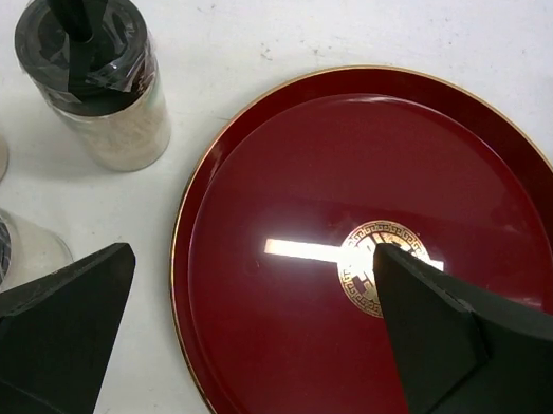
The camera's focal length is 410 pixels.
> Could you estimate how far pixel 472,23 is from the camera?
Maybe 0.373 metres.
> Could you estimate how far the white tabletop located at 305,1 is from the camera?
Maybe 0.351 metres.
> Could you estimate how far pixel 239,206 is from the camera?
Maybe 0.295 metres.
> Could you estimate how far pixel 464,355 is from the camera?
Maybe 0.084 metres.
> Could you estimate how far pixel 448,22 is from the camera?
Maybe 0.369 metres.
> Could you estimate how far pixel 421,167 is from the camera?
Maybe 0.326 metres.
